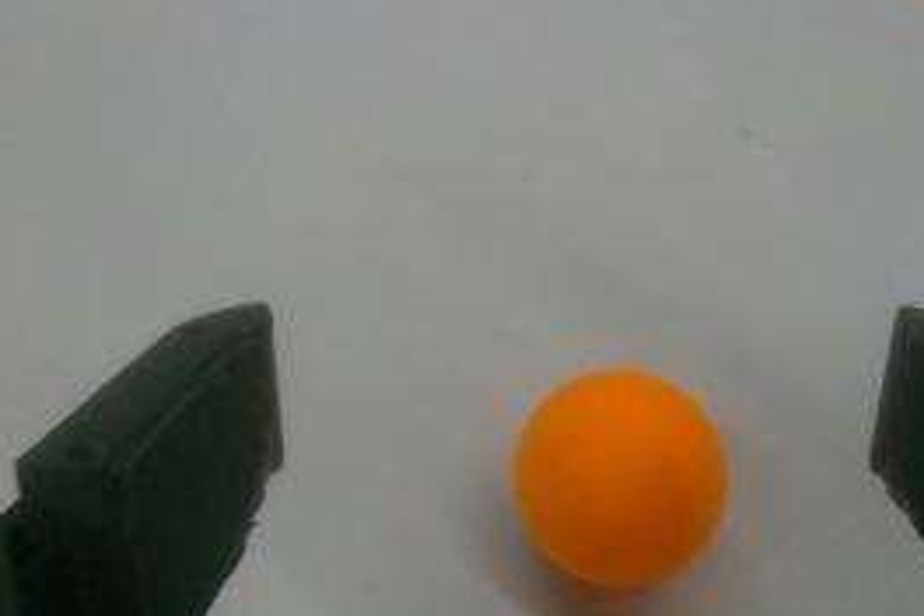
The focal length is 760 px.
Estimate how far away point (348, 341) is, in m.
0.194
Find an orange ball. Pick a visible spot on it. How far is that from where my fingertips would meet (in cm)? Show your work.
Where the fingertips would meet: pixel (566, 338), depth ≈ 11.2 cm
Orange ball: pixel (624, 481), depth ≈ 13.5 cm
Forward = object depth - fingertip depth = 13.5 - 11.2 = 2.3 cm
Right of the fingertips ≈ 1.2 cm
Down from the fingertips ≈ 2.7 cm
Straight-line distance = sqrt(forward^2 + right^2 + down^2) = sqrt(2.3^2 + 1.2^2 + 2.7^2) = 3.7 cm
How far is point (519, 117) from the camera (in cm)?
25.0
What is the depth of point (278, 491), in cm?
16.9
